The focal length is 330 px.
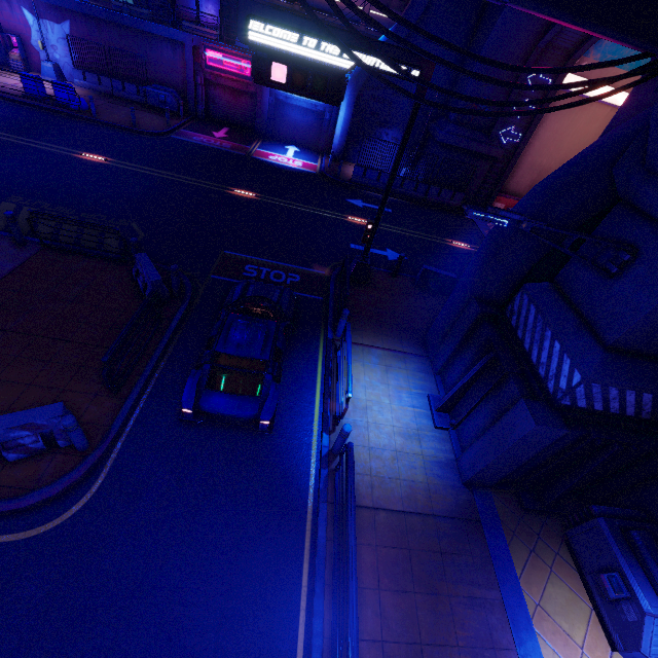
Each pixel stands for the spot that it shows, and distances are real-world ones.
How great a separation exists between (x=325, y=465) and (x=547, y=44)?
79.6 feet

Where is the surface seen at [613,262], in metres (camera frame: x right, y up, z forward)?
(5.27, 1.23, 6.10)

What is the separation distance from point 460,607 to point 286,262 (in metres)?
11.7

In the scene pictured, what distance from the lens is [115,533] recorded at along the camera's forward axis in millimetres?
5996

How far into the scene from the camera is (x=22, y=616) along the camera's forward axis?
5020 millimetres

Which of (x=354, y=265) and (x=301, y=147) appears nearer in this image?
(x=354, y=265)

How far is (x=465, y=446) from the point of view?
846 cm

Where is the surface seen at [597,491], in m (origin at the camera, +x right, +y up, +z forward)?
(6.60, -4.00, 8.08)

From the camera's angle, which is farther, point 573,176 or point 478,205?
point 478,205

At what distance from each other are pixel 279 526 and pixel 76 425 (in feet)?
14.3

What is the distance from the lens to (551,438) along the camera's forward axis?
6.48 metres

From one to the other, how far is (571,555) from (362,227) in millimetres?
15191

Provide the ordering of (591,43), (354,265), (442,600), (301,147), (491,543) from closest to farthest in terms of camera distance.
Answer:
(442,600)
(491,543)
(354,265)
(591,43)
(301,147)

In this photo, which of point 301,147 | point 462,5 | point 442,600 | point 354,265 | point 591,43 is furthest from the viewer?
point 301,147

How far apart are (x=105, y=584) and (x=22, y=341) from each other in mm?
6089

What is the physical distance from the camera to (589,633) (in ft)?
20.9

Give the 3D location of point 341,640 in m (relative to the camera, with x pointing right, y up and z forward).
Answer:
(0.20, -4.80, 5.08)

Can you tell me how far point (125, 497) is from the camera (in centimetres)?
643

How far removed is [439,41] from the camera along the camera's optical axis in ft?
22.1

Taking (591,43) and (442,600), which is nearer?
(442,600)

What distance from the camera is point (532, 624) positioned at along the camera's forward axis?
6254 millimetres

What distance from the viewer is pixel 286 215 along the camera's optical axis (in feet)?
54.8

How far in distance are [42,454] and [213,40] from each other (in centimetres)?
2676
